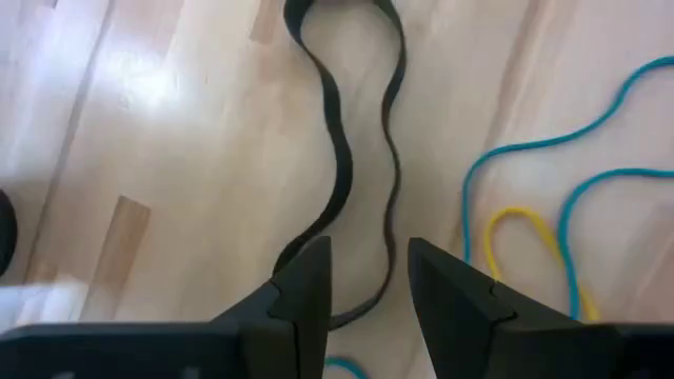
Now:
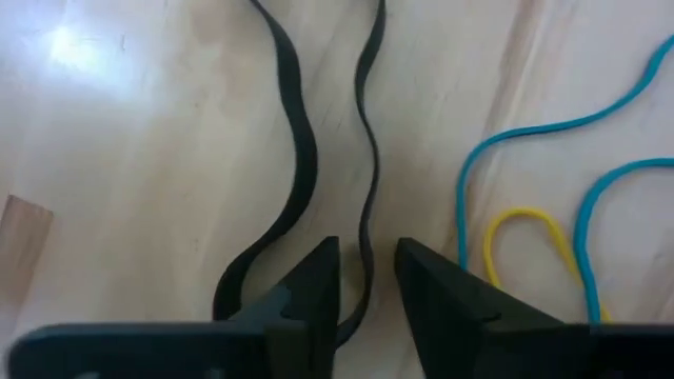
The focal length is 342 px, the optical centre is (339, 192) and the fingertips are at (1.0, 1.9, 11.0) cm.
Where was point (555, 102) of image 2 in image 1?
[542, 123]
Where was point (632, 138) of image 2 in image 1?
[605, 151]
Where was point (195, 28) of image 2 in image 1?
[260, 71]
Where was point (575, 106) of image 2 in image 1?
[558, 126]
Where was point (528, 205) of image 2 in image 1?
[519, 205]
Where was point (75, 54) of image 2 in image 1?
[171, 89]
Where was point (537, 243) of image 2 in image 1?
[527, 236]
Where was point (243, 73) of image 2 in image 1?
[296, 104]
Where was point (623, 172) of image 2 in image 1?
[598, 178]
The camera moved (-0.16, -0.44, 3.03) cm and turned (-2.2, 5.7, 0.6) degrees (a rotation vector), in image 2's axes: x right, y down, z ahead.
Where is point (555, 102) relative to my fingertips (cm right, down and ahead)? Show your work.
Match in image 1: (542, 123)
Lens distortion: small
Corrected for the turn = (542, 123) rotated by (2.2, -5.7, -0.6) degrees = (499, 111)
Shift in x = 499 - 555 = -56 px
Pixels from centre = 499 - 339 = 160 px
Depth = (focal length * move right - pixels from centre * move ahead) / shift = (342 * (-0.16) - 160 * 3.03) / (-56) = (-54.72 - 484.8) / (-56) = -539.52 / (-56) = 9.6 cm
Right of the camera = (x - centre x) * depth / focal length = (555 - 339) * 9.6 / 342 = 6.1 cm
Down from the camera = (y - centre y) * depth / focal length = (102 - 192) * 9.6 / 342 = -2.5 cm
Offset = (right, down, depth) - fingertips = (6.1, -2.5, 9.6) - (1.0, 1.9, 11.0) = (5.1, -4.4, -1.4) cm
Is that point where the fingertips would close? no
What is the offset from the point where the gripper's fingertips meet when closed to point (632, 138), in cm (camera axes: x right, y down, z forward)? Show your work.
Match in image 1: (605, 151)
Lens distortion: small
Corrected for the turn = (605, 151) rotated by (2.2, -5.7, -0.6) degrees = (555, 138)
Shift in x = 555 - 632 = -77 px
Pixels from centre = 555 - 339 = 216 px
Depth = (focal length * move right - pixels from centre * move ahead) / shift = (342 * (-0.16) - 216 * 3.03) / (-77) = (-54.72 - 654.48) / (-77) = -709.2 / (-77) = 9.2 cm
Right of the camera = (x - centre x) * depth / focal length = (632 - 339) * 9.2 / 342 = 7.9 cm
Down from the camera = (y - centre y) * depth / focal length = (138 - 192) * 9.2 / 342 = -1.5 cm
Offset = (right, down, depth) - fingertips = (7.9, -1.5, 9.2) - (1.0, 1.9, 11.0) = (6.9, -3.4, -1.8) cm
Is that point where the fingertips would close? no
